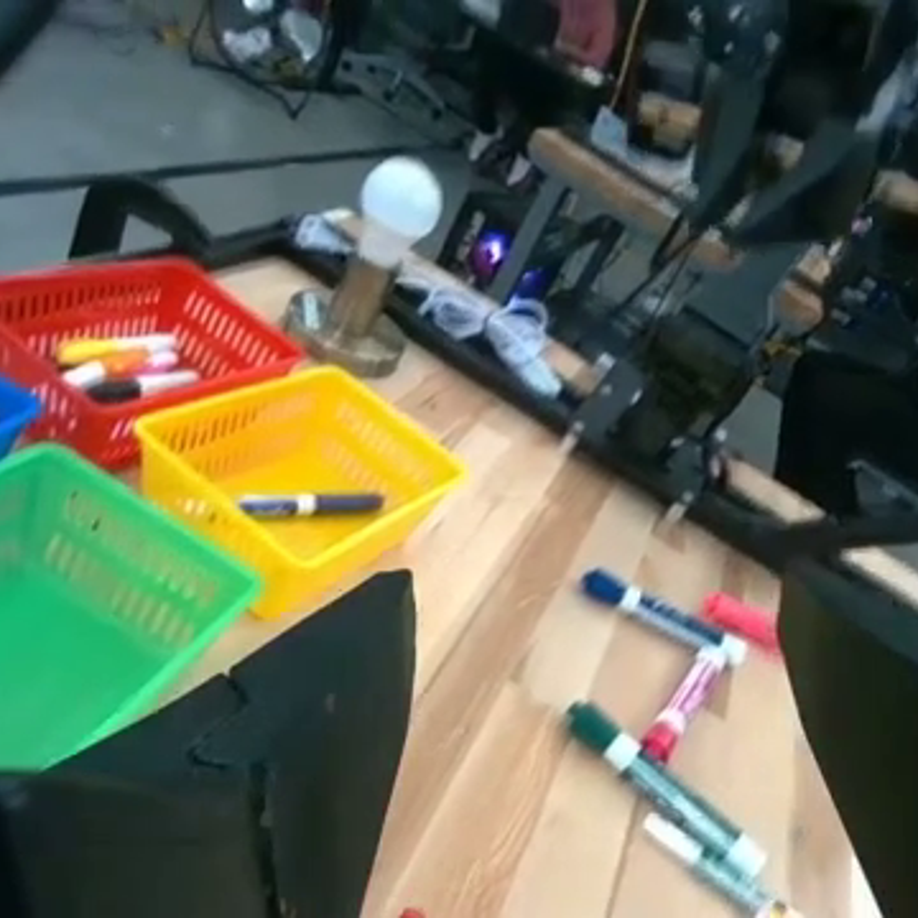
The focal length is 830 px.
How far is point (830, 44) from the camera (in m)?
0.389
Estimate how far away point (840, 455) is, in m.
2.379
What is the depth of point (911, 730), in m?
0.077
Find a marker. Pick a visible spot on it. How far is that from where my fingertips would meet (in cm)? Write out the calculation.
Where the fingertips would meet: pixel (607, 611), depth ≈ 11.0 cm
Marker: pixel (682, 804), depth ≈ 41.8 cm
Forward = object depth − fingertip depth = 41.8 − 11.0 = 30.8 cm
Right of the fingertips ≈ 6.7 cm
Down from the fingertips ≈ 15.2 cm
Total distance = √(forward² + right² + down²) = √(30.8² + 6.7² + 15.2²) = 35.0 cm
